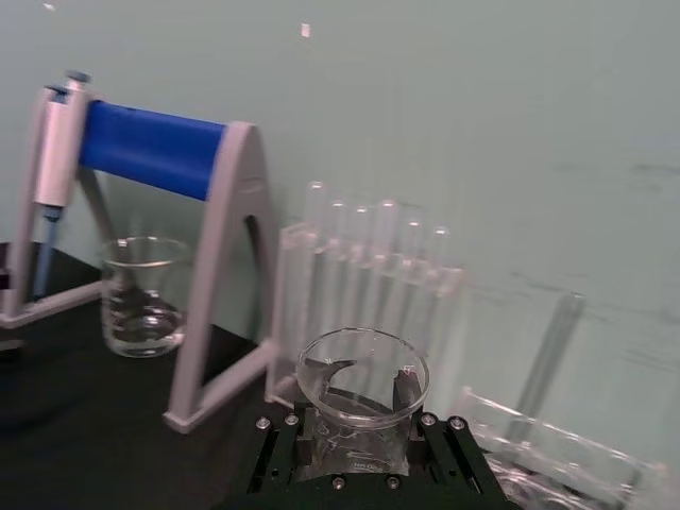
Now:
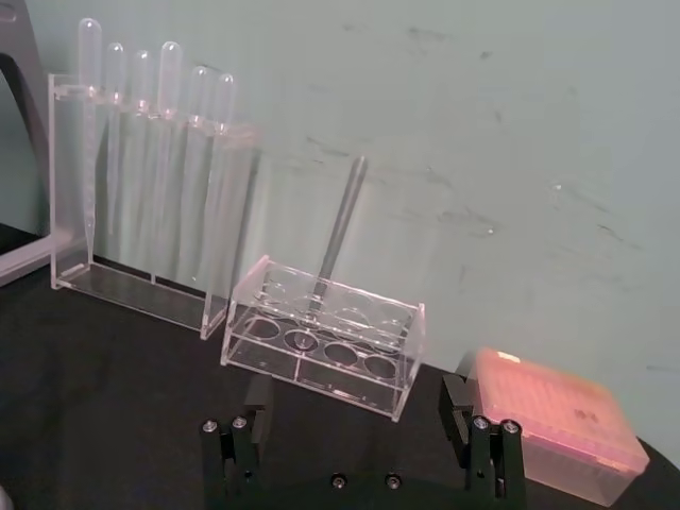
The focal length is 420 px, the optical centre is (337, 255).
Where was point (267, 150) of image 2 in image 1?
[467, 282]
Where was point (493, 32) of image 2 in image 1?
out of view
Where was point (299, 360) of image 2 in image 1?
out of view
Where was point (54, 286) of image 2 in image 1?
[268, 399]
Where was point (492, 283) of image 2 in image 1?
out of view
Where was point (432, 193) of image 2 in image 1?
[669, 336]
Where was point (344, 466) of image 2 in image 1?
out of view
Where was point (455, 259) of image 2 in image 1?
out of view
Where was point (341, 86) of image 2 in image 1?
[552, 224]
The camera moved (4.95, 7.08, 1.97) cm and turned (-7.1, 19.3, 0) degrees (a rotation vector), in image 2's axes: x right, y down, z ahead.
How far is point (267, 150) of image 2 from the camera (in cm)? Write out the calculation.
Match in image 1: (467, 282)
Lens distortion: small
Without the rotation = (467, 282) rotated by (7.1, -19.3, 0) degrees = (321, 229)
Disparity in y = 229 - 150 = 79 px
Pixels from centre = 229 - 255 = -26 px
Depth = (focal length × move down - pixels from centre × move ahead) / disparity = (420 × 7.08 - (-26) × 1.97) / 79 = (2973.6 - (-51.22)) / 79 = 3024.82 / 79 = 38.3 cm
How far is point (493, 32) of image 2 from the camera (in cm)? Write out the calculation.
Match in image 1: out of view, so can't triangulate
Estimated depth ≈ 31.0 cm
